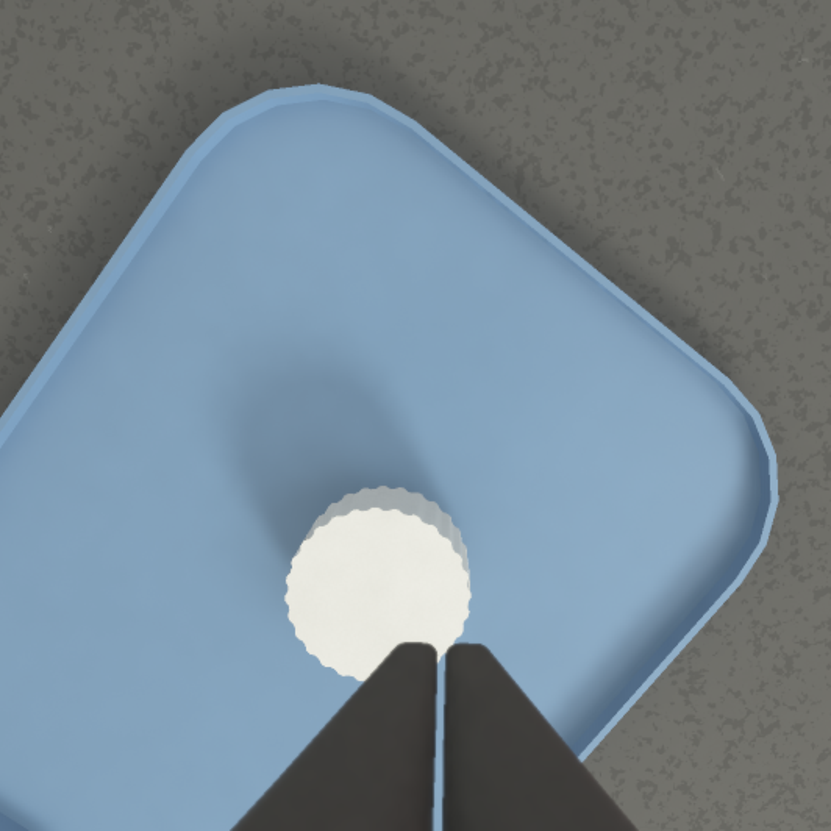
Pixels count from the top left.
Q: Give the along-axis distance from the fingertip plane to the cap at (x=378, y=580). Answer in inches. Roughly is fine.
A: 4
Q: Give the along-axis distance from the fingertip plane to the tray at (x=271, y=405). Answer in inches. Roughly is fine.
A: 5
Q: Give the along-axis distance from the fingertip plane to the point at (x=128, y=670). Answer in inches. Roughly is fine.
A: 5
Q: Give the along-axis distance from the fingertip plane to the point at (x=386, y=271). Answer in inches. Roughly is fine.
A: 5
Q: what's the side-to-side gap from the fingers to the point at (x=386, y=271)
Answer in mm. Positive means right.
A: -19
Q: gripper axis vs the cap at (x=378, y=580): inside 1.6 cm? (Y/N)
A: N.
